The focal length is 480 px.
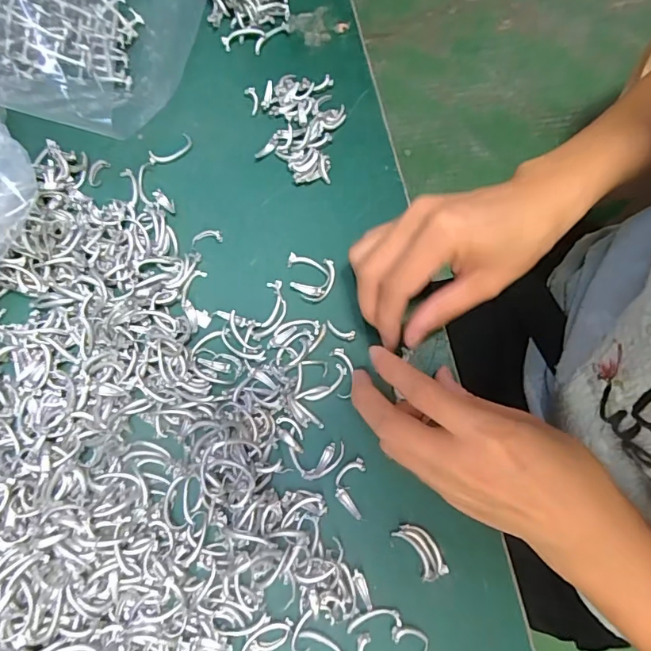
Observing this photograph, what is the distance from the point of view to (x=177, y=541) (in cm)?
26.3

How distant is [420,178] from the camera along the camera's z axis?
1167mm

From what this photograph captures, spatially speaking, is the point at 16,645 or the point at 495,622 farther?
the point at 495,622

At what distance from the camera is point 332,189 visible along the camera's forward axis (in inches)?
12.76

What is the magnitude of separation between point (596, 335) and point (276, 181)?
236 mm

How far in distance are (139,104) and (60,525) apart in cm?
26.0

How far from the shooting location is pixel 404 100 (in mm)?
1227

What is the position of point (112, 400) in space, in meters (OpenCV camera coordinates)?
(-0.124, 0.044, 0.277)

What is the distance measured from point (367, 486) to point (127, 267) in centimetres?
19.8

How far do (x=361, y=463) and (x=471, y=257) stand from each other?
0.130 meters

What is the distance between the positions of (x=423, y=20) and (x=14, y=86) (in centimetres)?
123.8

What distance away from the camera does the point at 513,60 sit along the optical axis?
126.7 cm

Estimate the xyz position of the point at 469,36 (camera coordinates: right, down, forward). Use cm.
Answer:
(38.1, -76.2, 128.6)

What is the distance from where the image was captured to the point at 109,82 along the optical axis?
32.6cm

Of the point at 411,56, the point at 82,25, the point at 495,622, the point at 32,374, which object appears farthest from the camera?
the point at 411,56

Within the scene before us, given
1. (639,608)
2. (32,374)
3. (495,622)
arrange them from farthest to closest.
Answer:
(32,374)
(495,622)
(639,608)

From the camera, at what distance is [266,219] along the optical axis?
1.051ft

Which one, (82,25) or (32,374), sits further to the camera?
(82,25)

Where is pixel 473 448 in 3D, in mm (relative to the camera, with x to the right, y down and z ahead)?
(69, 57, 219)

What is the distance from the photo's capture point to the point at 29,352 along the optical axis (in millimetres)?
288

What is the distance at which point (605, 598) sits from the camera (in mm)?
234

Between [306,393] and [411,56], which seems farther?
[411,56]

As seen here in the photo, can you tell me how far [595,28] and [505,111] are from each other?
38.0 centimetres
